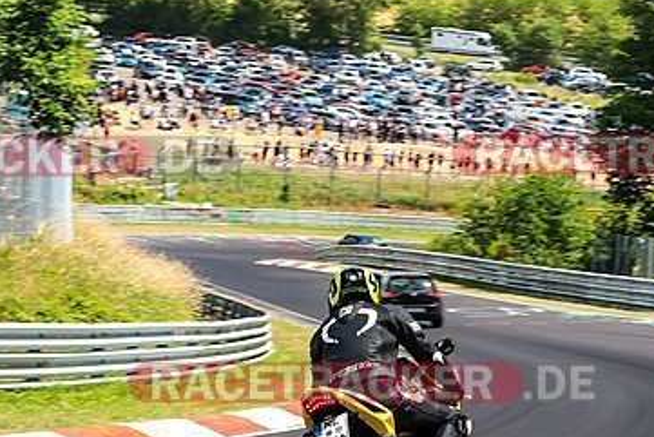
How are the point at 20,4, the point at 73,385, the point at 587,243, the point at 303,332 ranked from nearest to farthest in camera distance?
the point at 73,385 → the point at 20,4 → the point at 303,332 → the point at 587,243

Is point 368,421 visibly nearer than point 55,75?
Yes

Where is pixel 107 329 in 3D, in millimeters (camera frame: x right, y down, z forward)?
(-2740, 1381, 21025)

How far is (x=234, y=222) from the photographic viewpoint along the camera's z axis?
71406mm

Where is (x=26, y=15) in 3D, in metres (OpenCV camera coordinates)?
(-4.97, -3.35, 27.75)

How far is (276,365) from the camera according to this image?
26.0 meters

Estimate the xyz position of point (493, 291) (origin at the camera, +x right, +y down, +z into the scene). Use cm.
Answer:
(495, 215, 4972)

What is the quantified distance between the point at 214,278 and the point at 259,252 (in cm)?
1233

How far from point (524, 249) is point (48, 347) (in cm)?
3368

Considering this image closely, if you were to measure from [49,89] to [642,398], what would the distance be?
11.6 metres

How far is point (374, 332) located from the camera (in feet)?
31.9

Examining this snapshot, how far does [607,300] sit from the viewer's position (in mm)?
44081

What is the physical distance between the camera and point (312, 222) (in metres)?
72.5

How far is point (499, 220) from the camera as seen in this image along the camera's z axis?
54033 millimetres

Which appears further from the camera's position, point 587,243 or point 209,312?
point 587,243

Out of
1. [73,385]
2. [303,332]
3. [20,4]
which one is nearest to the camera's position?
[73,385]

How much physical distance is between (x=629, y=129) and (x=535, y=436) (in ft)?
112

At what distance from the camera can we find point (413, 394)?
9957 millimetres

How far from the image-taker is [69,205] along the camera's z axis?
30.9 meters

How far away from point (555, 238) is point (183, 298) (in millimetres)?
26171

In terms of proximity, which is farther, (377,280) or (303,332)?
(303,332)

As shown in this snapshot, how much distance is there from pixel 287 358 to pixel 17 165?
668cm

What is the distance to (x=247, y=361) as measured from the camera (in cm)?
2502
